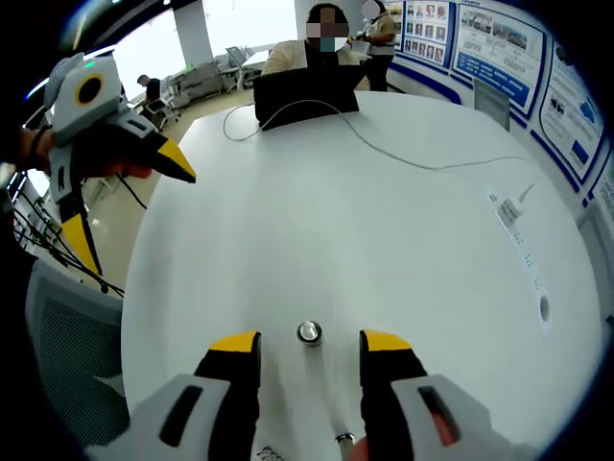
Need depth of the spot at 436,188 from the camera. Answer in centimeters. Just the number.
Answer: 24.6
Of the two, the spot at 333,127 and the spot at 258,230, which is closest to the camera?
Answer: spot at 258,230
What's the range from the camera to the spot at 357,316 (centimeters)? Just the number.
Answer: 16.7
